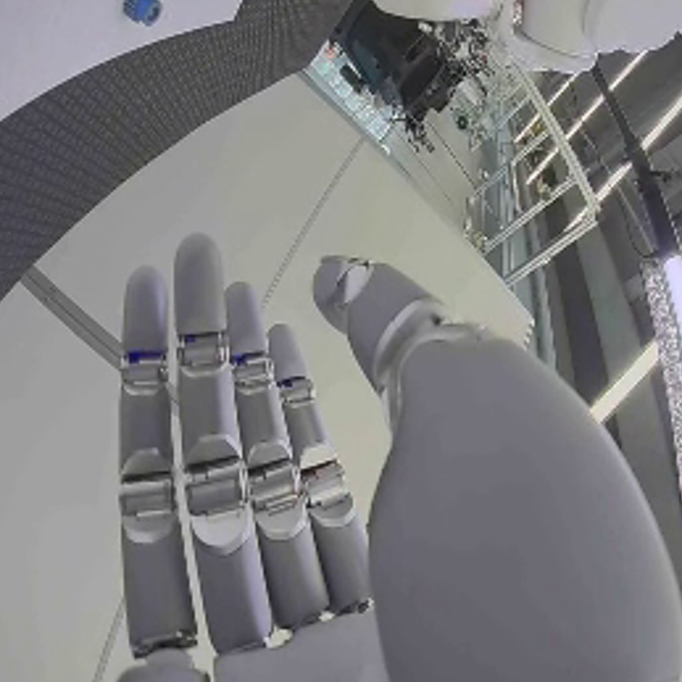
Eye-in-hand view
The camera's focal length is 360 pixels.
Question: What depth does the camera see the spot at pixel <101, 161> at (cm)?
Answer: 28.2 cm

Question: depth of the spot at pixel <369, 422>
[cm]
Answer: 132.6 cm

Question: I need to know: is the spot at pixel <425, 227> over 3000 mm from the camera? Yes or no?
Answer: No

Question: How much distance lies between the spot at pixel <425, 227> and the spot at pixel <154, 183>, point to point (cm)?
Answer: 99.2 cm

